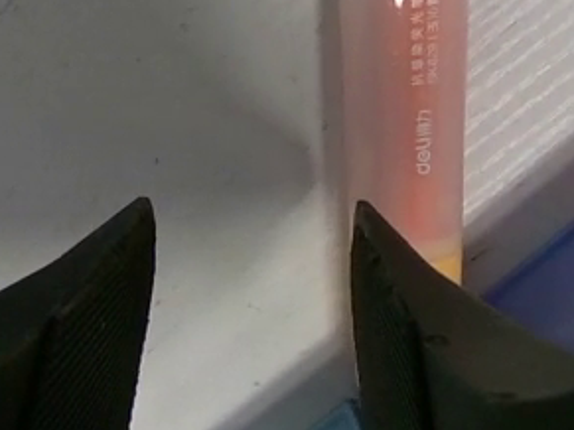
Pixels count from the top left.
Of pixel (111, 229) and pixel (460, 121), which one is farther from the camera?

Pixel (460, 121)

How much is the distance from pixel (111, 229) to pixel (460, 121)? A rough figure will do.

3 in

i need the depth for pixel (123, 22)
A rough figure will do.

5 in

what depth is pixel (283, 83) at
A rough figure will do.

6 in

